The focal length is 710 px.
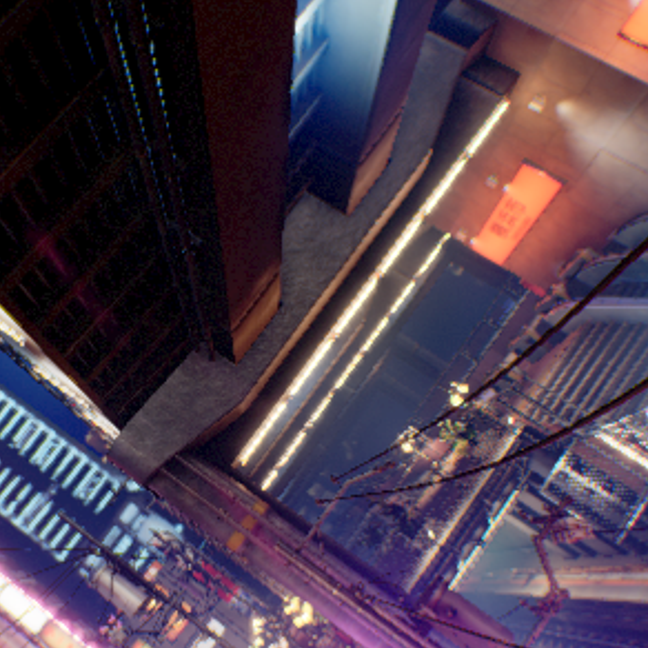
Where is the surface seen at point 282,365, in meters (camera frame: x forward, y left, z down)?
(21.51, 1.37, 1.31)

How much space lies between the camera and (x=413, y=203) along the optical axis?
2365cm

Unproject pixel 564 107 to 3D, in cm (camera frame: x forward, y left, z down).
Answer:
(2552, -710, -650)

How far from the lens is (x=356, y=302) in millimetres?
23110

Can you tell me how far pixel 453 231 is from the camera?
1359 inches

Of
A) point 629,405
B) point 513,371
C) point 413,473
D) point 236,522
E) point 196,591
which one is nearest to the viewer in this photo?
point 236,522

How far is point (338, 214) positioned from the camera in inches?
855

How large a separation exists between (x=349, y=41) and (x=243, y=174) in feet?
17.1

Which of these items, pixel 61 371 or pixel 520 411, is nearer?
pixel 61 371

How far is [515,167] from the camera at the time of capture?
29.0 meters

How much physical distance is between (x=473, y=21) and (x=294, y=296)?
403 inches

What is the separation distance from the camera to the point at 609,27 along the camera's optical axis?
943 inches

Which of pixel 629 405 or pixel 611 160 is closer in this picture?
pixel 629 405

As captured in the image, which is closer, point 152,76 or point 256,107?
point 152,76

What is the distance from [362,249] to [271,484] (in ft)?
115

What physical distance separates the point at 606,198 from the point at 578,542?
13.1 meters

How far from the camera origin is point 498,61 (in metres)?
25.4

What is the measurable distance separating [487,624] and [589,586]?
16770mm

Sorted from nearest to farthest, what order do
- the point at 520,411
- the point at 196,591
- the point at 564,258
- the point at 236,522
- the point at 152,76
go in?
1. the point at 152,76
2. the point at 236,522
3. the point at 520,411
4. the point at 564,258
5. the point at 196,591

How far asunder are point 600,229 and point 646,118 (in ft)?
18.4

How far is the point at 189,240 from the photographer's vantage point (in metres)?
13.0

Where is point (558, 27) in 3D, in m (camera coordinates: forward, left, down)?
(23.87, -6.34, -8.31)

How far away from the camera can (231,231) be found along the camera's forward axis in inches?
523
